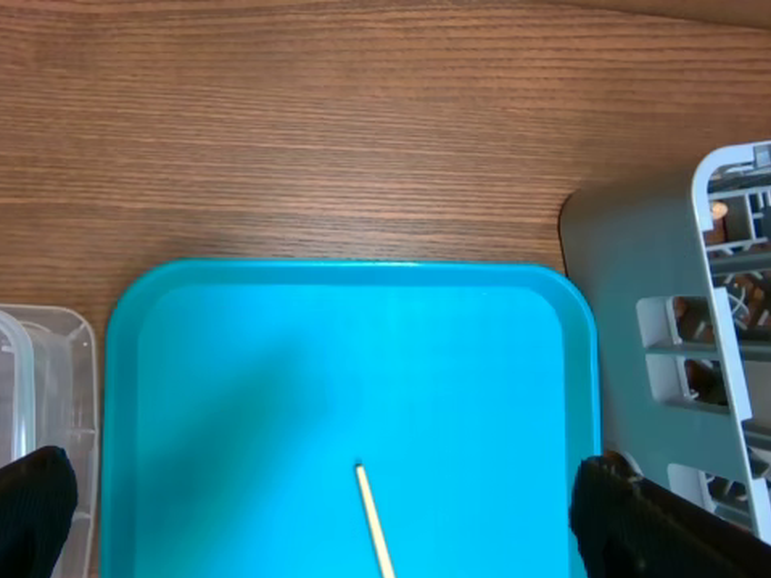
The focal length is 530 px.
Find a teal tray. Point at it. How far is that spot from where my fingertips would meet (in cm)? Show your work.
Where the fingertips would meet: pixel (319, 475), depth ≈ 9.5 cm
Teal tray: pixel (296, 369), depth ≈ 31.9 cm
Ahead = object depth − fingertip depth = 31.9 − 9.5 = 22.4 cm
Right of the fingertips ≈ -1.6 cm
Down from the fingertips ≈ 1.4 cm
Total distance = √(ahead² + right² + down²) = √(22.4² + (-1.6)² + 1.4²) = 22.5 cm
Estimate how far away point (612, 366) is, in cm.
33.2
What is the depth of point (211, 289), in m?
0.32
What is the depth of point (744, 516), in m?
0.26
